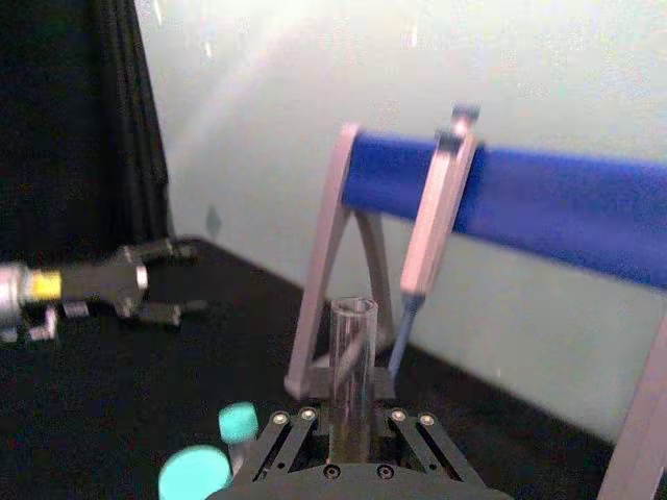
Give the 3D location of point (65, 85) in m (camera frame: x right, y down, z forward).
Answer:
(-0.525, -0.325, 0.802)

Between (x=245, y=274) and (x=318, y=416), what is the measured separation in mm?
602

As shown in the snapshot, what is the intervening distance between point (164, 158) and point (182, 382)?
637 mm

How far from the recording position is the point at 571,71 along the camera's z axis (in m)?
0.336

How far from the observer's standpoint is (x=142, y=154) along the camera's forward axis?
90.5 centimetres

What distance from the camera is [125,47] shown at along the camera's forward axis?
839 millimetres

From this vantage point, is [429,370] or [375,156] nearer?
[375,156]

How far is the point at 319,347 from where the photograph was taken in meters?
0.521

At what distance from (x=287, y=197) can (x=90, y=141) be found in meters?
0.500

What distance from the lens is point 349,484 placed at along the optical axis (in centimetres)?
9.6

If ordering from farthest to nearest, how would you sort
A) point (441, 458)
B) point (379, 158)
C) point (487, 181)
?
point (379, 158) > point (487, 181) > point (441, 458)

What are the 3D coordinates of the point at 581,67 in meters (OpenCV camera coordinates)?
(0.204, -0.149, 0.331)

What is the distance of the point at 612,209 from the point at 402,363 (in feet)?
1.018

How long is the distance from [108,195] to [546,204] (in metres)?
0.910

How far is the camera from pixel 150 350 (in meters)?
0.507

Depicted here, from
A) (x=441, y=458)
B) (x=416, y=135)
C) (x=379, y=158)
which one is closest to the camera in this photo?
(x=441, y=458)

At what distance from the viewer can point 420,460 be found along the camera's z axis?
0.117 m

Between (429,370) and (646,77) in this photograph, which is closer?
(646,77)

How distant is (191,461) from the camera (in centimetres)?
20.5

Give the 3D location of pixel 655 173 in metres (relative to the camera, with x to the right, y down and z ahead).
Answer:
(0.180, -0.043, 0.226)

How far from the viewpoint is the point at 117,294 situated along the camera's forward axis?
36.9 cm

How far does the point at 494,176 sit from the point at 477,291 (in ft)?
0.628
